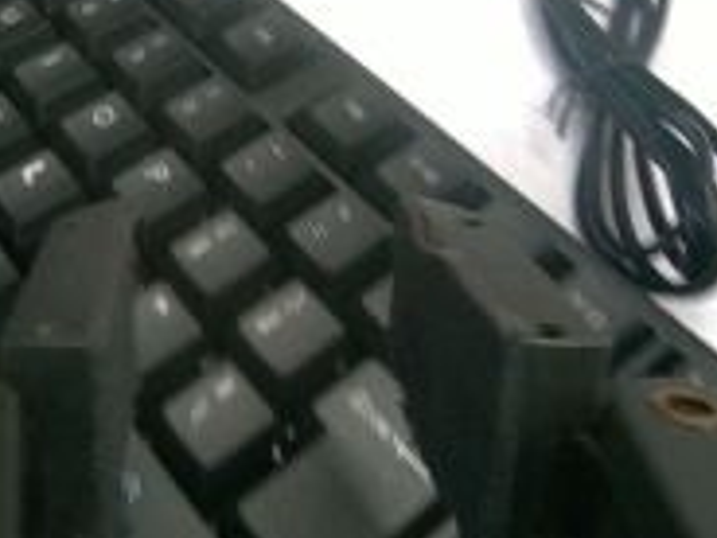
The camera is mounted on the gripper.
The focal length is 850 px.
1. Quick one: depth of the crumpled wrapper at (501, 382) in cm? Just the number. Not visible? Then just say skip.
skip
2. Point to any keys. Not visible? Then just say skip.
(220, 247)
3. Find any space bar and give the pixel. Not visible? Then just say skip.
skip
